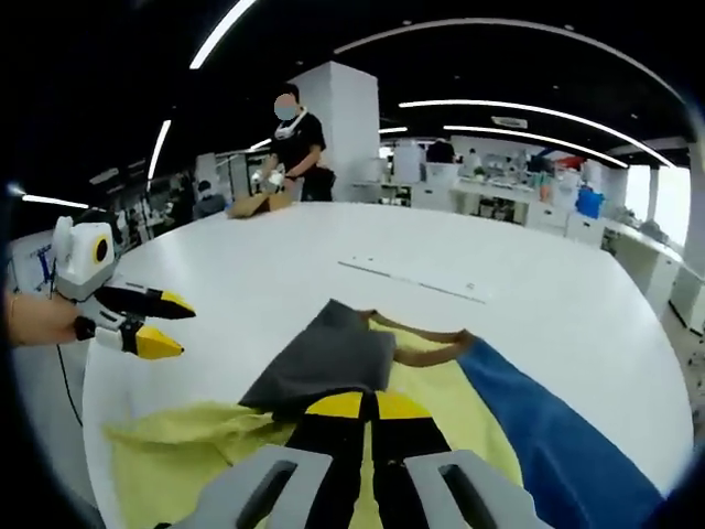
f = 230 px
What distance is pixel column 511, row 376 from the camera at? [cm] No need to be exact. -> 19 cm
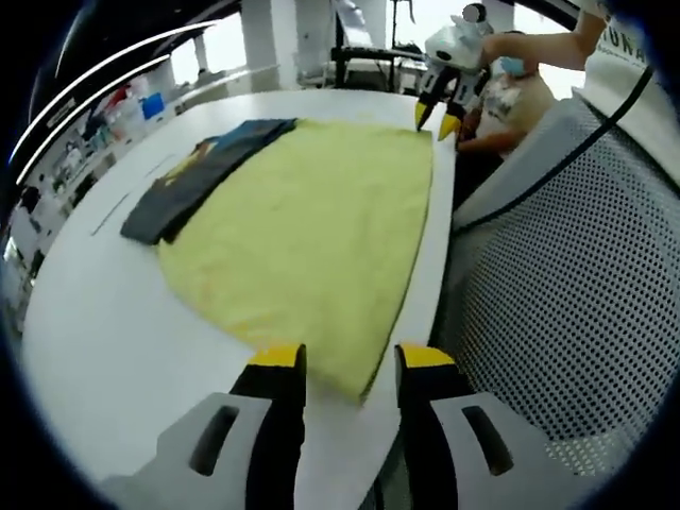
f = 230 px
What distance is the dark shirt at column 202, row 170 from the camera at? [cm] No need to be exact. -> 28 cm
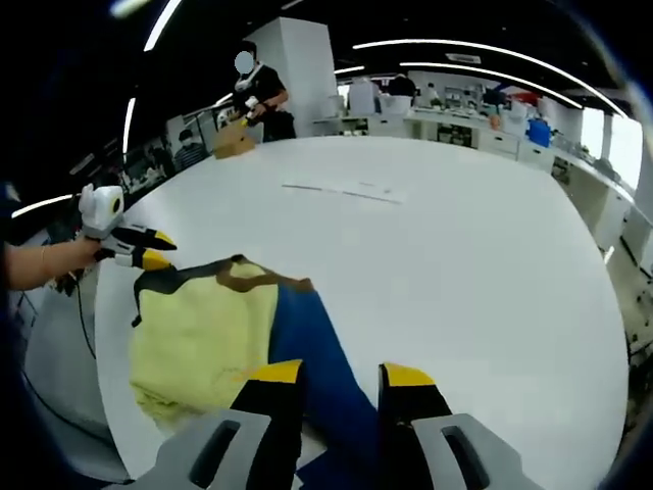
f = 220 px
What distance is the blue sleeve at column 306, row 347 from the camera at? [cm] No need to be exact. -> 16 cm
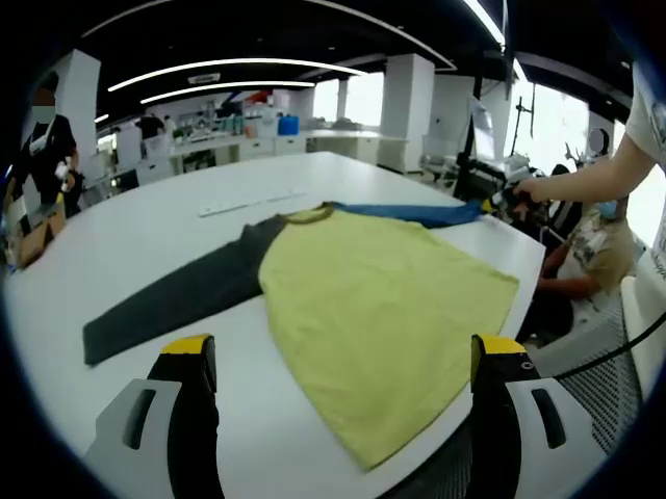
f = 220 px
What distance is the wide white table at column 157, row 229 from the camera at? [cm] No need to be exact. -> 39 cm
